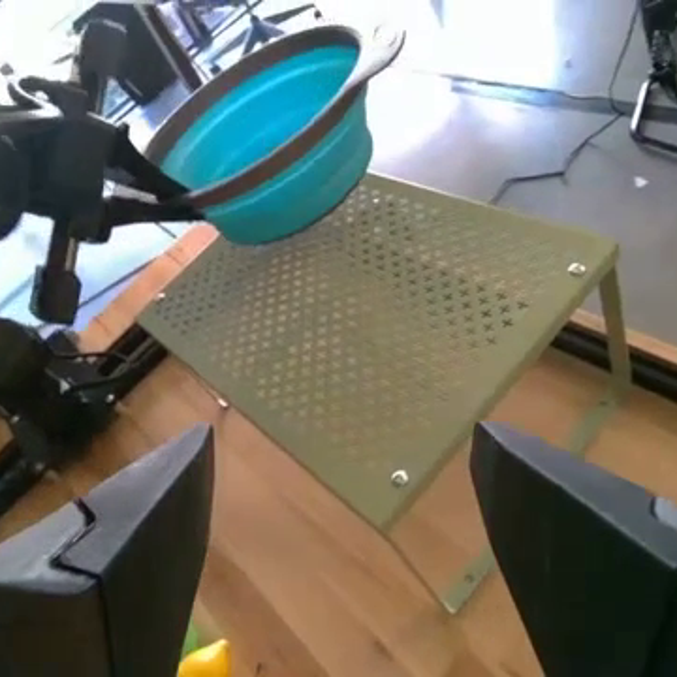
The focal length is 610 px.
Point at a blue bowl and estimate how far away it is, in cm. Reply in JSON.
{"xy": [222, 151], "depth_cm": 52.0}
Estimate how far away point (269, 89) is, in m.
0.51
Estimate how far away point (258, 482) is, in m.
0.57
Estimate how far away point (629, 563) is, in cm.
6.4
